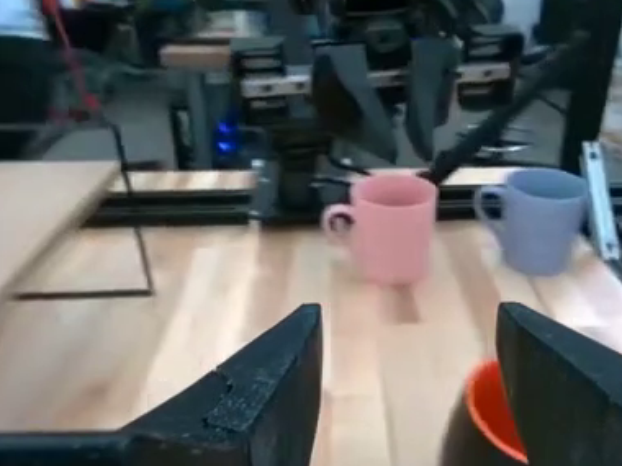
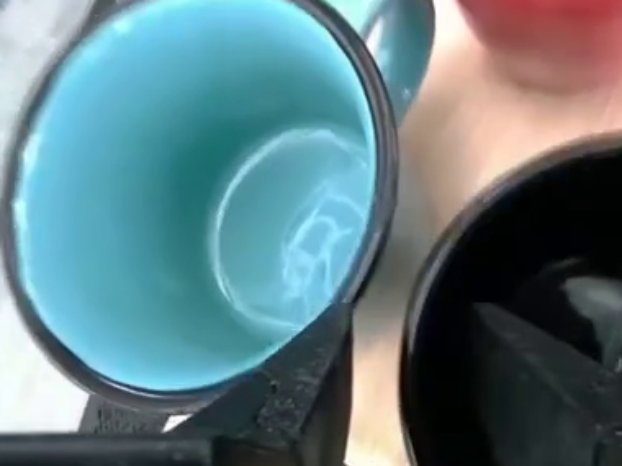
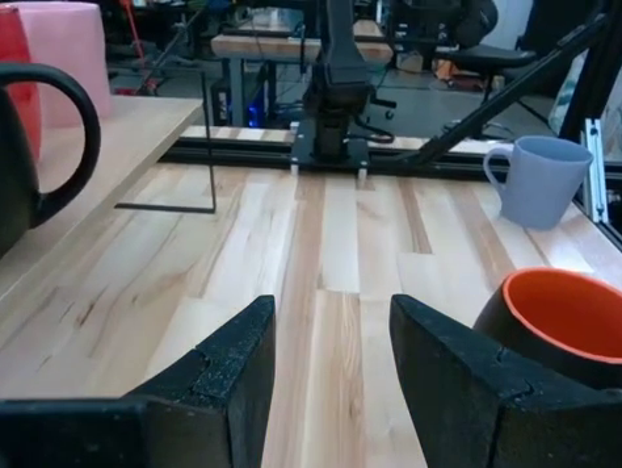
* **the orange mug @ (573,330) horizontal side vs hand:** right
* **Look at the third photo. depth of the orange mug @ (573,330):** 29.4 cm
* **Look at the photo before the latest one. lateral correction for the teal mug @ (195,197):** left
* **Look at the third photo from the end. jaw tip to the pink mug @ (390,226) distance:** 41.5 cm
